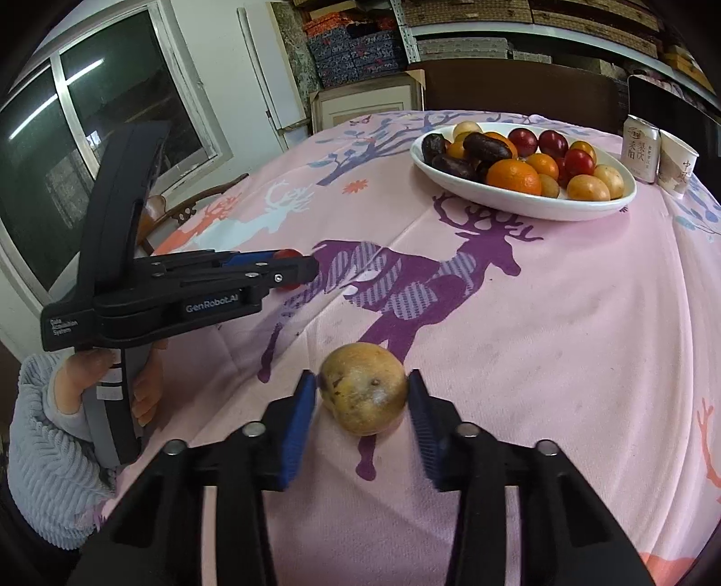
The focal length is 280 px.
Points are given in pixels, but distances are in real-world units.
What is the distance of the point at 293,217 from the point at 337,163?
151 mm

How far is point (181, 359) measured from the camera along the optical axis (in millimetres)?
194

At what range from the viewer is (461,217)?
0.220m

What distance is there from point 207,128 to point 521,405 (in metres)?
1.491

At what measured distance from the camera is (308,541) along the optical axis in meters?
0.094

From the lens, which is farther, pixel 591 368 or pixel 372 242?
pixel 372 242

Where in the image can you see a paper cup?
[676,165]

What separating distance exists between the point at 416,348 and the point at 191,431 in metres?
0.158

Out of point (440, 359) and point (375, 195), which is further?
point (375, 195)

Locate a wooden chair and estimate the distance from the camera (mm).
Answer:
(189, 209), 920 mm

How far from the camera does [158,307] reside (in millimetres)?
92

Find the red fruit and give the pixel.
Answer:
(289, 255)

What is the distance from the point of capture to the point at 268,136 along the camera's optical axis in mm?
1182

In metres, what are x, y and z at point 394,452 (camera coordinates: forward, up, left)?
(0.117, -0.068, -0.015)

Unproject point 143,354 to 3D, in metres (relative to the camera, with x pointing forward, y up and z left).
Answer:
(0.107, -0.024, 0.112)

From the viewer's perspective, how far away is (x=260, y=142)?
1164 mm

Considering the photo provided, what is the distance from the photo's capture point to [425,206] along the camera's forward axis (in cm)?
24.4

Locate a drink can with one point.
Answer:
(640, 149)

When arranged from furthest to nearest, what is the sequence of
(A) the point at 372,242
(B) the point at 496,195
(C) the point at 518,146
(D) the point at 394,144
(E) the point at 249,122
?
1. (E) the point at 249,122
2. (D) the point at 394,144
3. (C) the point at 518,146
4. (A) the point at 372,242
5. (B) the point at 496,195

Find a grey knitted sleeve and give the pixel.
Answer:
(45, 433)

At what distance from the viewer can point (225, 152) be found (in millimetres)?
1076

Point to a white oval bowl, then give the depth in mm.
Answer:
(518, 205), 178 mm

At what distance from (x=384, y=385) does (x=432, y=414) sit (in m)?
0.026
